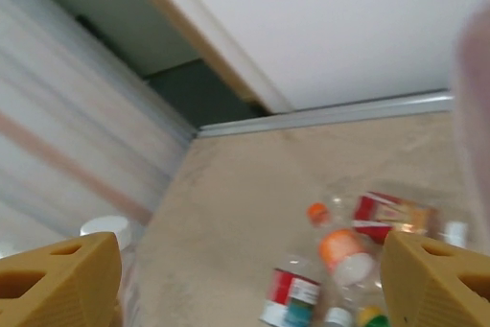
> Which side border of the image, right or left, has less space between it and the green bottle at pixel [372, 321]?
right
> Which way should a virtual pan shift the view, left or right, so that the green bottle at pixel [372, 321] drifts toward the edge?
left
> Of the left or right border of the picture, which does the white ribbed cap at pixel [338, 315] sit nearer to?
right
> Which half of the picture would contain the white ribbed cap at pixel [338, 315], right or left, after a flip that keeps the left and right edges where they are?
right
